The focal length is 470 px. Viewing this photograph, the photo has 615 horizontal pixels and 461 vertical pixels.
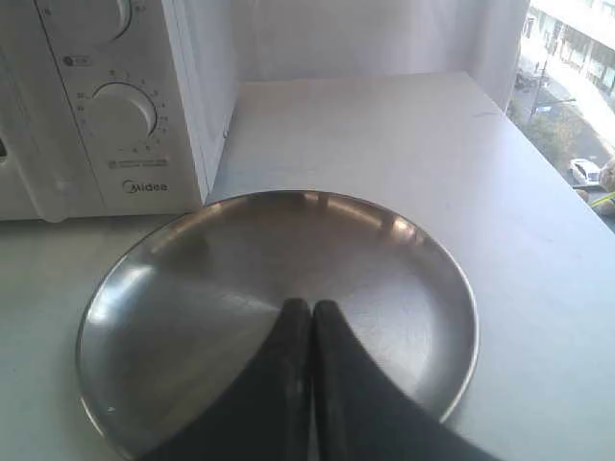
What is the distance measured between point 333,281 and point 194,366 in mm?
118

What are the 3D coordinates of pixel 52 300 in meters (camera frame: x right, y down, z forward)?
(-0.195, 0.068, 0.367)

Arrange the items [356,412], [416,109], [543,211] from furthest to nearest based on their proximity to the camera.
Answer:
1. [416,109]
2. [543,211]
3. [356,412]

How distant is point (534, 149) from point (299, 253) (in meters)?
0.314

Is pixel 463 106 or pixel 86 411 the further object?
pixel 463 106

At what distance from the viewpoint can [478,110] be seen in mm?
620

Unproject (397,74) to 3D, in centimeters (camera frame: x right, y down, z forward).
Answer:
(14.2, -21.2, 73.8)

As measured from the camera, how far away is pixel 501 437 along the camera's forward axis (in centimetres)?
26.7

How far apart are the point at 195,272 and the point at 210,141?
143 mm

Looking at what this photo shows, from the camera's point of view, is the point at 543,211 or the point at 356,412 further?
the point at 543,211

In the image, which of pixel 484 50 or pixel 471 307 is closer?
pixel 471 307

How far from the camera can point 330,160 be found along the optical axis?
0.529 m

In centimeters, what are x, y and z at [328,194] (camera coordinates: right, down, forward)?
(2.0, -1.5, 43.6)

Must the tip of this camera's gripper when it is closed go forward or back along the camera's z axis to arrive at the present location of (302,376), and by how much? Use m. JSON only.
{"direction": "back", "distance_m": 0.037}

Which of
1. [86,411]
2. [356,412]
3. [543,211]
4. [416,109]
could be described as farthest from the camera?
[416,109]

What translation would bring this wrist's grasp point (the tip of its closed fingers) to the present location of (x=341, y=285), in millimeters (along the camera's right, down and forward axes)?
(27, 25, 240)

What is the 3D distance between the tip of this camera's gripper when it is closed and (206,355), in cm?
21.2

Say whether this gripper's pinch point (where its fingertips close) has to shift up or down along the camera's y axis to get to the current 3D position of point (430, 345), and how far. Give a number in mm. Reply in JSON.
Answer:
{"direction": "down", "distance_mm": 56}

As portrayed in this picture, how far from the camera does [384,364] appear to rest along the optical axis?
0.302 m

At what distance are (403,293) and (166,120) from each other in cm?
21.8

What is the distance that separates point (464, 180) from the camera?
0.485 meters

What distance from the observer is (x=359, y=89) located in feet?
2.287

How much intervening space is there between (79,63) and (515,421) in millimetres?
356

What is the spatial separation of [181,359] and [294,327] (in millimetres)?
237

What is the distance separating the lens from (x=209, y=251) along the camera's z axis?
1.254ft

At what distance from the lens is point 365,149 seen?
0.546 m

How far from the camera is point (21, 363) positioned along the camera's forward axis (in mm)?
320
